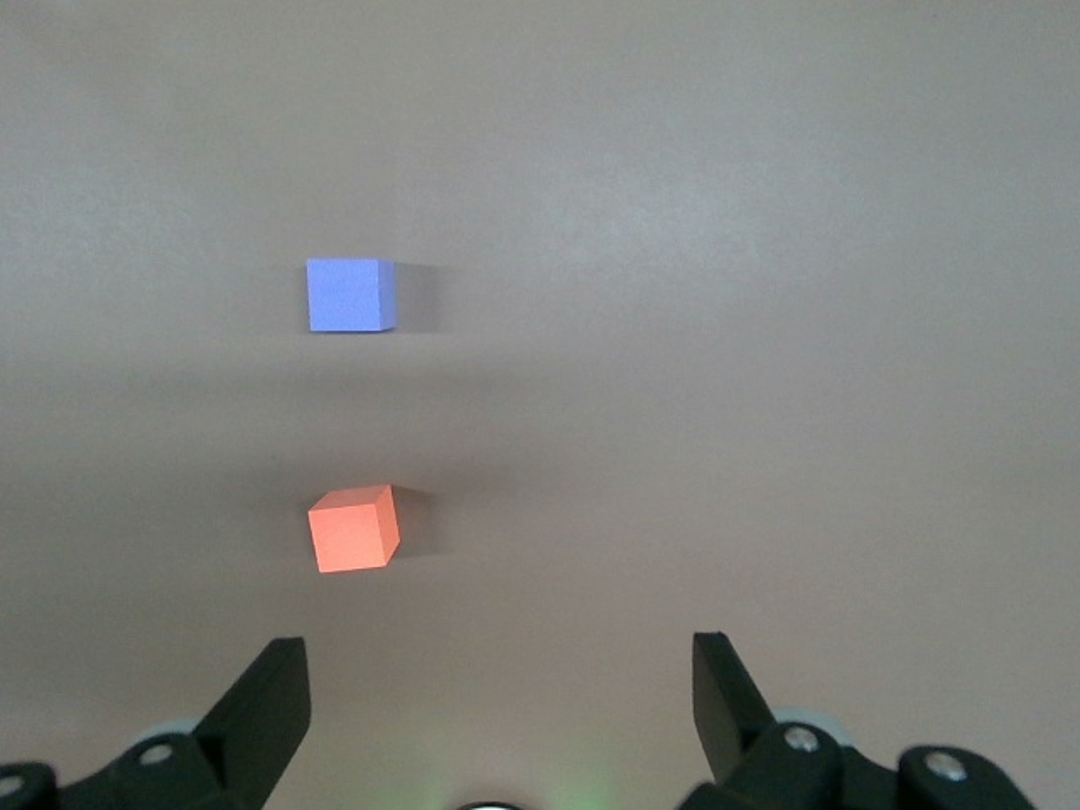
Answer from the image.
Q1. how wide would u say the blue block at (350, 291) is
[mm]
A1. About 70 mm.

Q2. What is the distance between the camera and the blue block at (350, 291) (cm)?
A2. About 55 cm.

